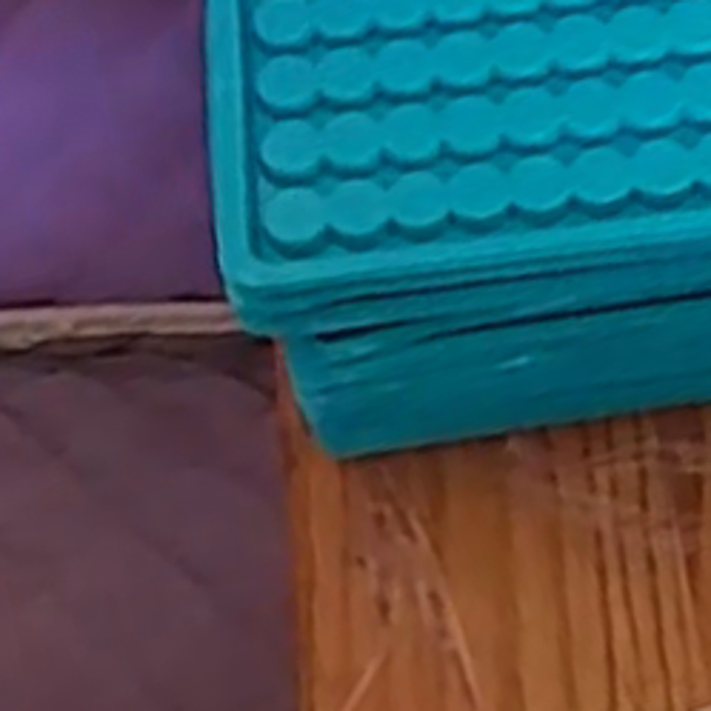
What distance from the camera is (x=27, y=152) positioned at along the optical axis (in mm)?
477

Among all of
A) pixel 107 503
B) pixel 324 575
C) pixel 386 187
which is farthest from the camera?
pixel 107 503

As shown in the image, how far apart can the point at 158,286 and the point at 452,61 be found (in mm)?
196

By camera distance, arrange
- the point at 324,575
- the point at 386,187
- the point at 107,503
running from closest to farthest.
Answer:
the point at 386,187, the point at 324,575, the point at 107,503

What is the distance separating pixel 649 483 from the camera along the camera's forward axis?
38.9cm

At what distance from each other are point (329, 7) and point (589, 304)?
80 millimetres

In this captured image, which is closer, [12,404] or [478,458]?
[478,458]

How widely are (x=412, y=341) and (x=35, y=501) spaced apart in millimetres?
189

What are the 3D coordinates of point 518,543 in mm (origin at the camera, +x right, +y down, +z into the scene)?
(35, 40, 388)

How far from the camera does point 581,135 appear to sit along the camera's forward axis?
34.1 centimetres

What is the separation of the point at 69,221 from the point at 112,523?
0.274 feet

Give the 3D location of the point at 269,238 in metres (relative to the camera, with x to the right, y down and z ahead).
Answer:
(-0.016, -0.022, 0.343)

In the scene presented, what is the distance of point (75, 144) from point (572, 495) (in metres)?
0.170

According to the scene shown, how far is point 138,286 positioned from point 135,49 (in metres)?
0.101

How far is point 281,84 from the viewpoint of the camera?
1.176 feet

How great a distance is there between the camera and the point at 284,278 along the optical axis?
0.341m

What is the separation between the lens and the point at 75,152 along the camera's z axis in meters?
0.478

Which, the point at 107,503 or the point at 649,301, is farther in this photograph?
the point at 107,503

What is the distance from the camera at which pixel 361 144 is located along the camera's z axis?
0.347m

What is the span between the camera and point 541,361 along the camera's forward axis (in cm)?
36.7

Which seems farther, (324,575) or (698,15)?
(324,575)

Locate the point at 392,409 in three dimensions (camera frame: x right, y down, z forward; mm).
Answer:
(8, 11, 380)

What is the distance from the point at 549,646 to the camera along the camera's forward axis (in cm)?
38.0
